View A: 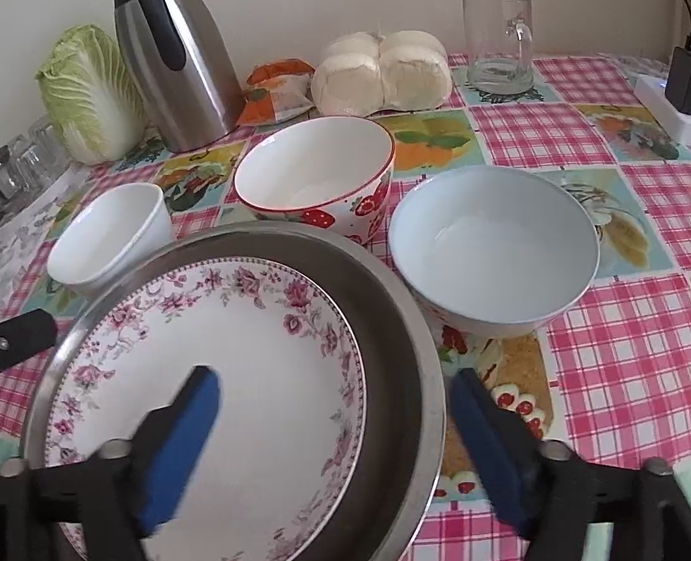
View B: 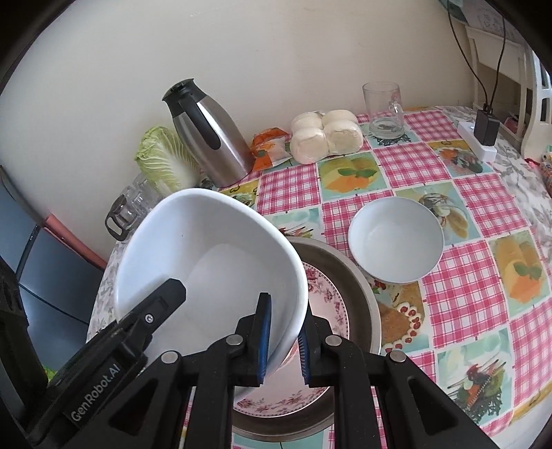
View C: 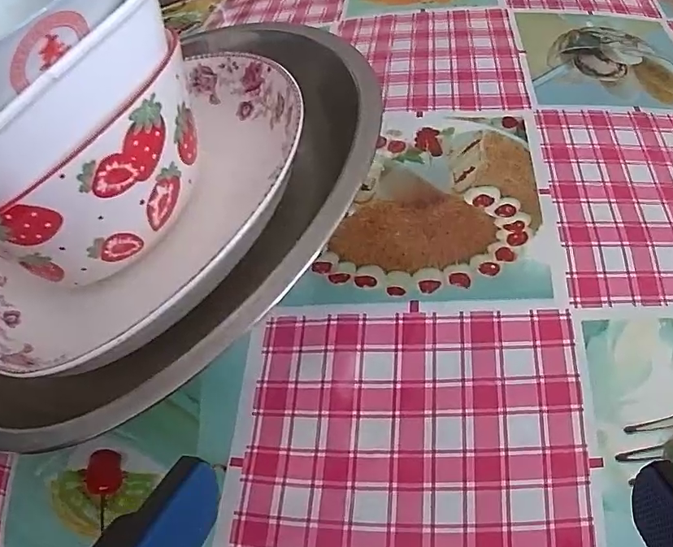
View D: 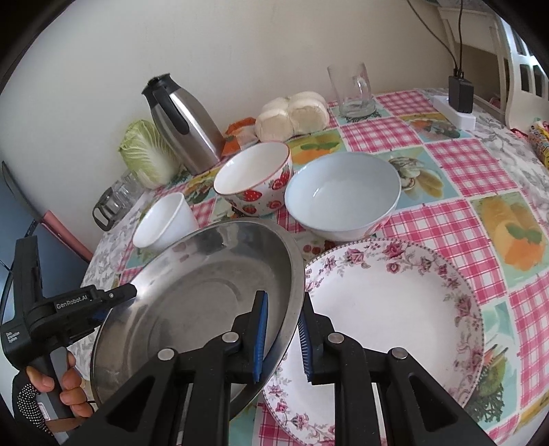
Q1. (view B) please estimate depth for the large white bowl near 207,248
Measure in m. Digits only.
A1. 0.146

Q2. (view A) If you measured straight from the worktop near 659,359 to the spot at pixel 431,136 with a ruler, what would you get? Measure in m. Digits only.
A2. 0.271

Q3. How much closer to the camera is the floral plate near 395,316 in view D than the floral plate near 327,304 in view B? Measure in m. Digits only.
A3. 0.063

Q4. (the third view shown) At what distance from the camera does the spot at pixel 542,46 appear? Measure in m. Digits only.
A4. 0.278

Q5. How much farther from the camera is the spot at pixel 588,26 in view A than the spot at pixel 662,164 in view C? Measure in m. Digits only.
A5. 0.225

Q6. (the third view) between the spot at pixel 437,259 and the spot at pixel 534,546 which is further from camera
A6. spot at pixel 437,259

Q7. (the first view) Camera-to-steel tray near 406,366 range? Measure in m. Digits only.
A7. 0.146

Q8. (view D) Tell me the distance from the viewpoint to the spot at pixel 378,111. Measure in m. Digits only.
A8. 0.353

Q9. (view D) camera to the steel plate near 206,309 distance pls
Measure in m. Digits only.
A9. 0.164

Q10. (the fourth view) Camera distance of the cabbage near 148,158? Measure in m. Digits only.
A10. 0.449

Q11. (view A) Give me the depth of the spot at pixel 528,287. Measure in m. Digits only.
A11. 0.196

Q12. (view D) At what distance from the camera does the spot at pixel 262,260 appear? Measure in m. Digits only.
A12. 0.171

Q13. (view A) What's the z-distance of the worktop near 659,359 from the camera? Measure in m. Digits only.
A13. 0.172

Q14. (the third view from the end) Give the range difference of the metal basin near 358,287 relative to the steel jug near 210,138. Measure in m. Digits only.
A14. -0.157

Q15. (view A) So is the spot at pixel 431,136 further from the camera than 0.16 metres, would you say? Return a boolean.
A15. true

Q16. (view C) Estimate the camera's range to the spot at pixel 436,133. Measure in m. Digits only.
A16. 0.246

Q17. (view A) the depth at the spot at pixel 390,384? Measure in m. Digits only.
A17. 0.145

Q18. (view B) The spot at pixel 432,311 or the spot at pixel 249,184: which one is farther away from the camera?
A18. spot at pixel 249,184

